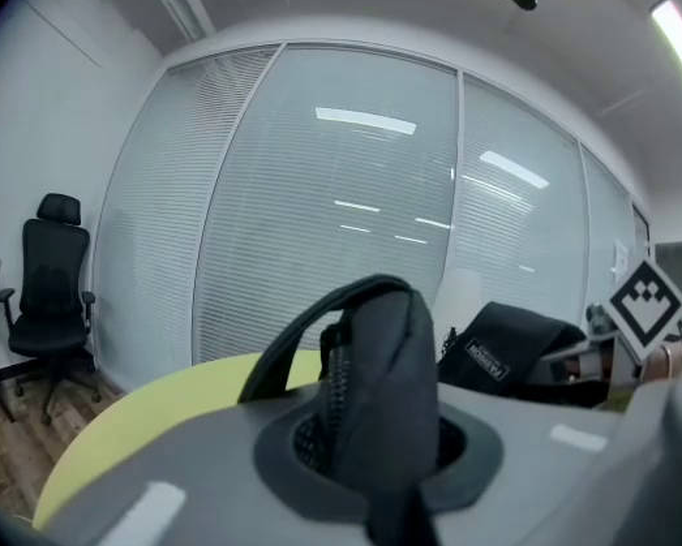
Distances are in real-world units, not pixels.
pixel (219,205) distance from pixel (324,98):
0.73 m
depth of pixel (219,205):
0.81 m
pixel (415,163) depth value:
0.78 m
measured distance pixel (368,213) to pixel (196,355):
1.02 m
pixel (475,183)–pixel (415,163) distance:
0.31 m
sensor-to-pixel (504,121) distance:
0.76 m
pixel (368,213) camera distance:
0.78 m
